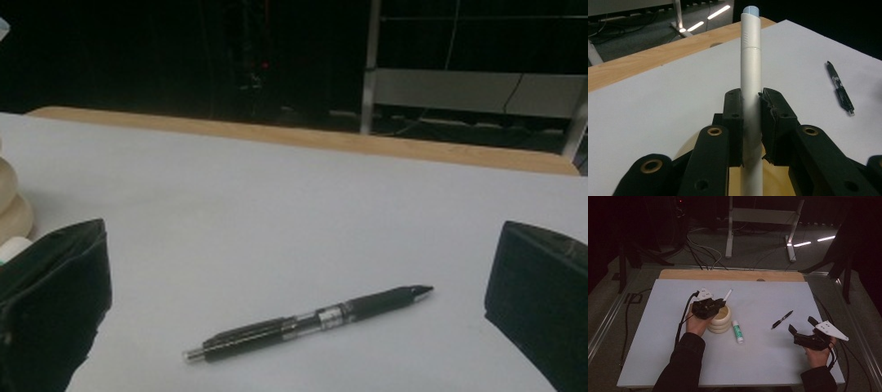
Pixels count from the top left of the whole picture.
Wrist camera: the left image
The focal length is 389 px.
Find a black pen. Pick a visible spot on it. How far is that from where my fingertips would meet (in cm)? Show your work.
Where the fingertips would meet: at (288, 236), depth: about 11.2 cm
Black pen: at (308, 323), depth: about 21.5 cm
Forward = object depth - fingertip depth = 21.5 - 11.2 = 10.3 cm
Right of the fingertips: about 2.0 cm
Down from the fingertips: about 5.4 cm
Total distance = sqrt(forward^2 + right^2 + down^2) = sqrt(10.3^2 + 2.0^2 + 5.4^2) = 11.8 cm
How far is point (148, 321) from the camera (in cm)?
23.4
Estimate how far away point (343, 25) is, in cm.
168.0
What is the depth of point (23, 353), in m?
0.060
